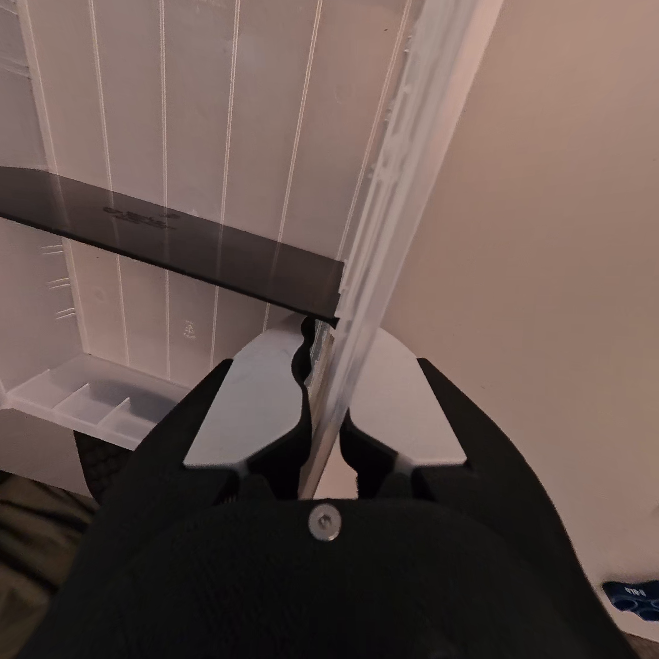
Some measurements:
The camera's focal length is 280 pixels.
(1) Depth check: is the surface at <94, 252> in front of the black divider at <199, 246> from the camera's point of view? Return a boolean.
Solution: false
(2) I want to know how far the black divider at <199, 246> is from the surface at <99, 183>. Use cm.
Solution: It comes to 10.1 cm.
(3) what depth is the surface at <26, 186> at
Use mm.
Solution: The depth is 127 mm.
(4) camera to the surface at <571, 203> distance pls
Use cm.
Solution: 12.5 cm from the camera.
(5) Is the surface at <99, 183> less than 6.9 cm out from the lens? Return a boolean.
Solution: false
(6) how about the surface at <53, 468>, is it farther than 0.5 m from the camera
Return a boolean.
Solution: false
